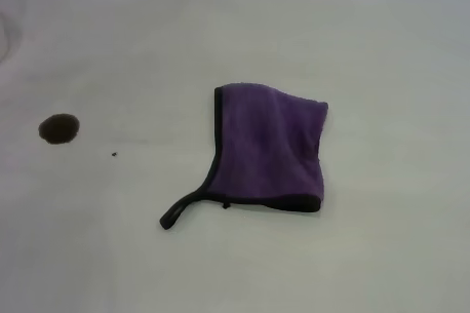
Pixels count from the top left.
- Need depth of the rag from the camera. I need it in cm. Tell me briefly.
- I'd estimate 56.9 centimetres.
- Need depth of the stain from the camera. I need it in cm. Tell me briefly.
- I'd estimate 58.5 centimetres.
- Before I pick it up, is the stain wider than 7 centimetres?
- No
